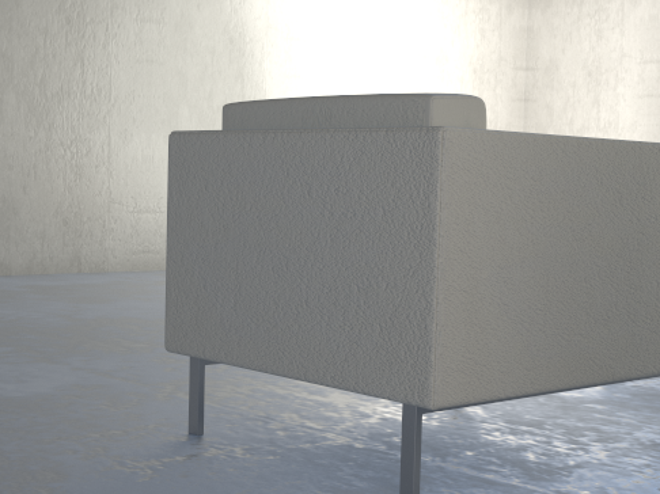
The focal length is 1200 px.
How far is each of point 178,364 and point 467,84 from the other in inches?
200

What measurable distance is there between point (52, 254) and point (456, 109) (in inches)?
171

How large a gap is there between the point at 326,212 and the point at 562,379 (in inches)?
19.6

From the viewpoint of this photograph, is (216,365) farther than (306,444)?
Yes

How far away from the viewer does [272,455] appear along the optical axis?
2205mm

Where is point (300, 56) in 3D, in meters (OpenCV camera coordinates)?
(-0.17, -1.10, 6.99)

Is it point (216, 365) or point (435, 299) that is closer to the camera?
point (435, 299)

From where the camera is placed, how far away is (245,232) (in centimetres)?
220

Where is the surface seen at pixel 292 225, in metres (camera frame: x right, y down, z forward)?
(-0.06, -0.04, 2.10)

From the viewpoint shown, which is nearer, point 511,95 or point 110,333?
point 110,333

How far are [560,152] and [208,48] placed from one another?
475 centimetres

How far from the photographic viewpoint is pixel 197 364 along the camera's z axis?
92.5 inches

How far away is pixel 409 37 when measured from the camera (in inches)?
298

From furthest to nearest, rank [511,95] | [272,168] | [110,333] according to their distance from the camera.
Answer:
1. [511,95]
2. [110,333]
3. [272,168]

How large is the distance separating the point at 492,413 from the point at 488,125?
18.4 ft

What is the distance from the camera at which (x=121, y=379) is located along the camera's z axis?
9.80ft

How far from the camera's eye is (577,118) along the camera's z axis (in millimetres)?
7982

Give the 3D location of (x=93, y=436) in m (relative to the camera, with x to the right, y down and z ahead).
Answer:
(-0.46, 0.37, 2.33)

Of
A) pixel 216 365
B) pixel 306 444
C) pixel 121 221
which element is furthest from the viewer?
pixel 121 221

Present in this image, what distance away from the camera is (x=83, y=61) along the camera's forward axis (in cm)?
607

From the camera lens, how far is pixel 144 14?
628 cm

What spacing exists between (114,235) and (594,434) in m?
4.16

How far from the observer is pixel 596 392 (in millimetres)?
2959
